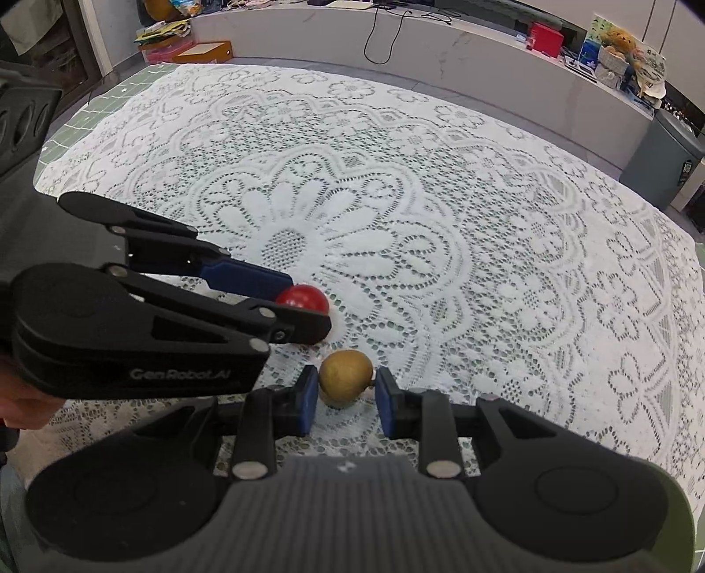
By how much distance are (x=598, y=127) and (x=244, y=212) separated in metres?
1.43

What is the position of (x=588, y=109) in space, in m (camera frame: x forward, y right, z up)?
(0.891, 0.962, 0.744)

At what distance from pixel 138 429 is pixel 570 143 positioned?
5.112 feet

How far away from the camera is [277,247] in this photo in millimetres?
227

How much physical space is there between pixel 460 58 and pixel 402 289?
1.33 meters

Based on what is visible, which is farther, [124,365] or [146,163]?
[146,163]

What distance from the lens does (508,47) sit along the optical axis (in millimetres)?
885

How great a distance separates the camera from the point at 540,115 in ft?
3.42

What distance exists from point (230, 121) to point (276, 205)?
168 millimetres

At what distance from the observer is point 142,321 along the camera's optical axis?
0.08 metres

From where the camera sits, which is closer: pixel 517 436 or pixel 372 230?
pixel 517 436

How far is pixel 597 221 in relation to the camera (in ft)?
0.83

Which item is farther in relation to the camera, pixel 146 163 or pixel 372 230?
pixel 146 163

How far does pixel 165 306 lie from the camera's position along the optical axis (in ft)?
0.33

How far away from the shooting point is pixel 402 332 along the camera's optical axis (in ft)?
0.65

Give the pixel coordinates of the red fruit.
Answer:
(304, 298)

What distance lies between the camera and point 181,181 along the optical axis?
27.3 cm

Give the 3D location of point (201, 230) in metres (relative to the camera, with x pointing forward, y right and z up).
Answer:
(0.239, -0.115, 0.051)

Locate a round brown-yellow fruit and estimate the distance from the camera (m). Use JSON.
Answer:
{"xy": [346, 381], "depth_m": 0.136}
